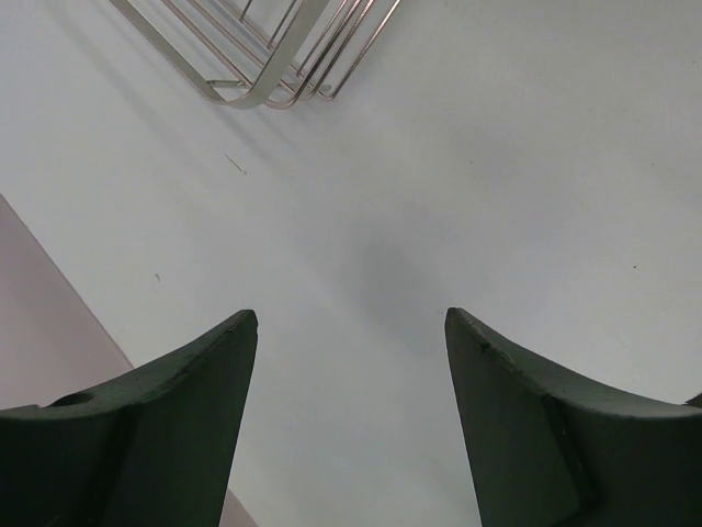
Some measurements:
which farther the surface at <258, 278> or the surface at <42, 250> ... The surface at <42, 250>
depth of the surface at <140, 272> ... 393 mm
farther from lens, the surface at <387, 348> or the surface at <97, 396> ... The surface at <387, 348>
